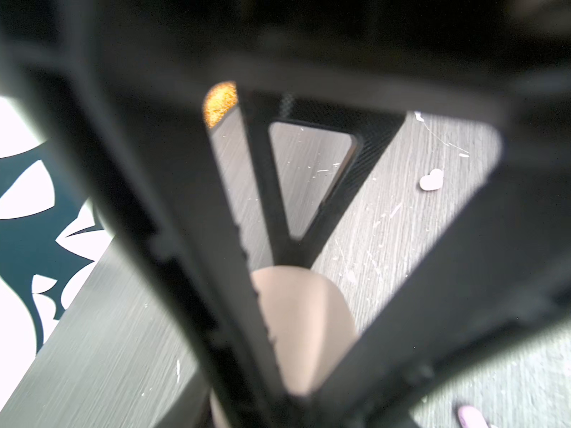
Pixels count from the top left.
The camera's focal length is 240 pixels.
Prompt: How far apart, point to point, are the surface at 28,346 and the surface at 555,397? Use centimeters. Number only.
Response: 75.3

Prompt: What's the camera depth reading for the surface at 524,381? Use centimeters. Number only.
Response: 18.4

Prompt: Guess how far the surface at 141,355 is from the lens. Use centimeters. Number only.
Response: 34.6

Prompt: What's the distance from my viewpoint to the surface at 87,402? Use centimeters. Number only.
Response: 34.9

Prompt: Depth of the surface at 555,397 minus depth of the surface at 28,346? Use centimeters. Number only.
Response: -29.3

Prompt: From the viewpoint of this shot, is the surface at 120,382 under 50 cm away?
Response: Yes.

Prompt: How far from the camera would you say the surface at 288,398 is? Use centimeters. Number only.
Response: 6.2

